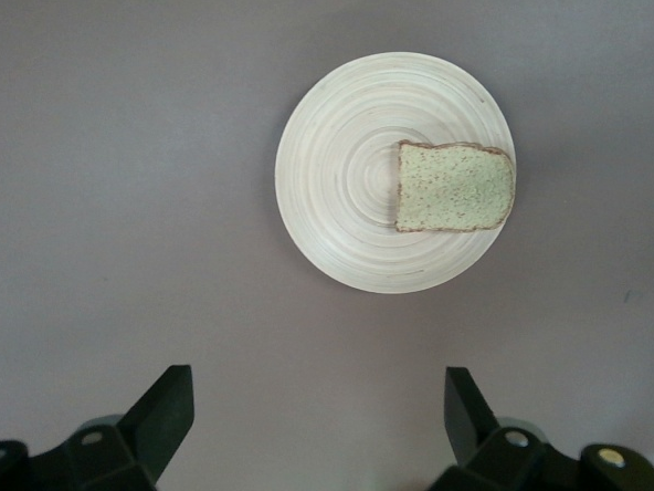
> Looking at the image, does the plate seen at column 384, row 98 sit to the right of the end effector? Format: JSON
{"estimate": true}
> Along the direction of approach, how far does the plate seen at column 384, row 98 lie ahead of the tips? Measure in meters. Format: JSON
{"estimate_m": 0.379}
